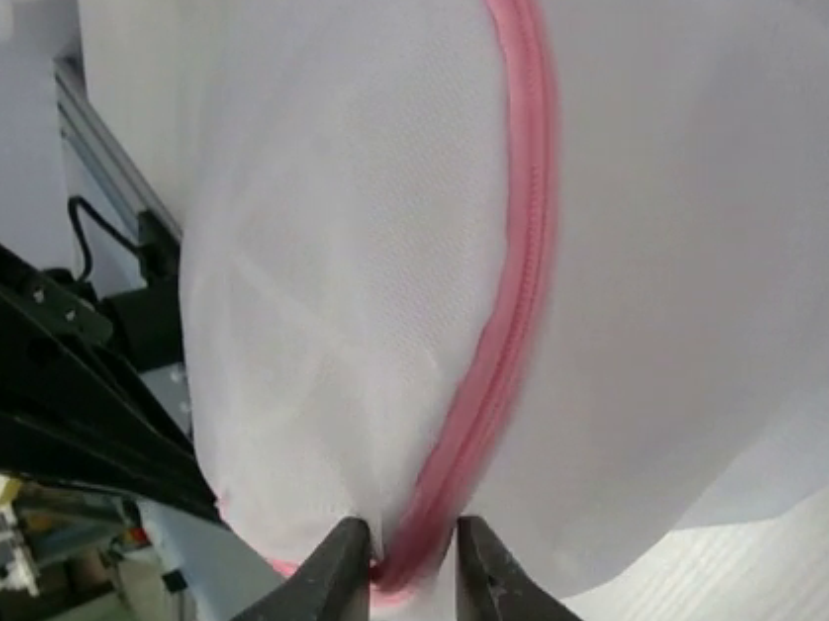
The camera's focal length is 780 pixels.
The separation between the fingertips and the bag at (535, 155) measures 0.07 metres.
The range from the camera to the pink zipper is 0.14 metres.
